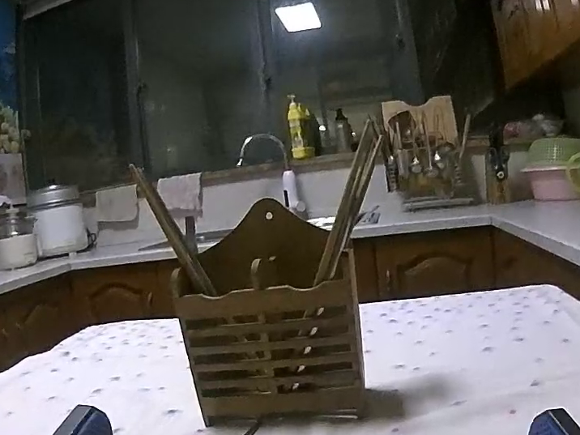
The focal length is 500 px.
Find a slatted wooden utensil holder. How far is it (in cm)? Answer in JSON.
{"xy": [276, 343], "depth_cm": 39.4}
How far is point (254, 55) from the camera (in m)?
2.127
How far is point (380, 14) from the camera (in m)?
2.025
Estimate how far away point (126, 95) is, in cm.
223.3
